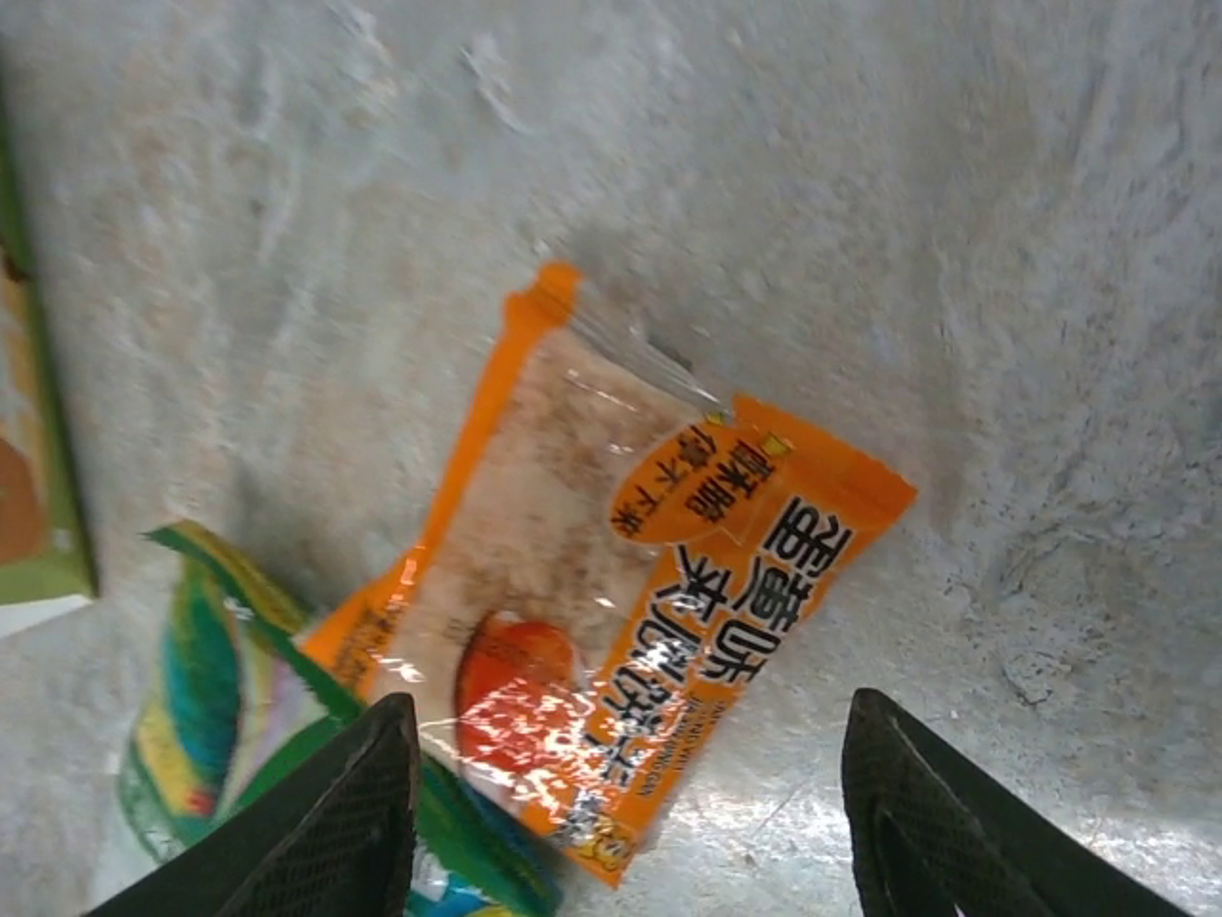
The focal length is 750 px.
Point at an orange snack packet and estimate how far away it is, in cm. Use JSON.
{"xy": [634, 533], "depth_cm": 12.5}
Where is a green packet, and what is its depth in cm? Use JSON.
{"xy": [239, 707], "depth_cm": 16.7}
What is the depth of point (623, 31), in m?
0.14
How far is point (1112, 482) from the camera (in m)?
0.11
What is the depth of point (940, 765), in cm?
7.2
